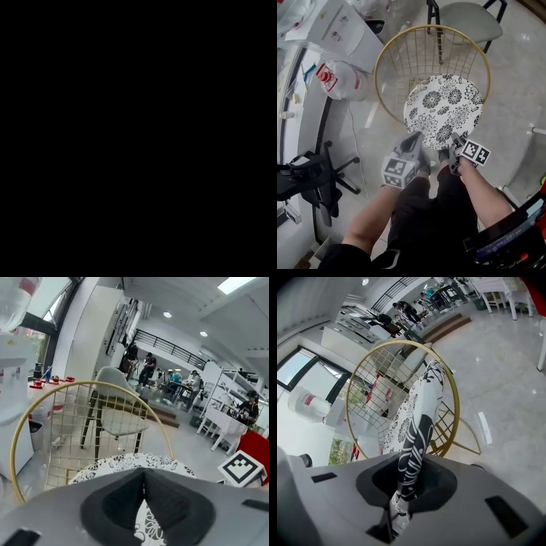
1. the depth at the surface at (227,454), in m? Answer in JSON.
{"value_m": 1.92}
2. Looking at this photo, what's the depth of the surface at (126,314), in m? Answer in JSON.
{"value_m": 1.69}
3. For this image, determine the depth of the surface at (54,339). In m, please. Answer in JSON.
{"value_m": 1.25}
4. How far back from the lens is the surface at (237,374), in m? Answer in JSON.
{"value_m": 2.05}
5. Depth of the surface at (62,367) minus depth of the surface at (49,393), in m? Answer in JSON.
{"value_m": 1.09}
